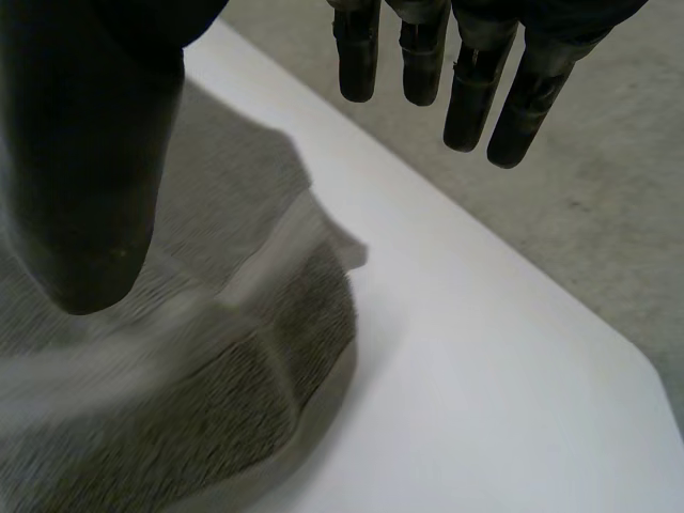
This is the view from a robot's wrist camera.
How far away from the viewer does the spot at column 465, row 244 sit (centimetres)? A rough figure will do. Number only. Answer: 57
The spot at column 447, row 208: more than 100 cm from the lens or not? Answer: nope
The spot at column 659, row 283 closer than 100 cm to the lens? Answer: yep
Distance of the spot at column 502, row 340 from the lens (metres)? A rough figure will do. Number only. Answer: 0.42
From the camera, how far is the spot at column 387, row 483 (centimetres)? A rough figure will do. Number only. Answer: 23
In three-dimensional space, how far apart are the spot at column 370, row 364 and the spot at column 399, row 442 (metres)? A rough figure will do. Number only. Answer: 0.06
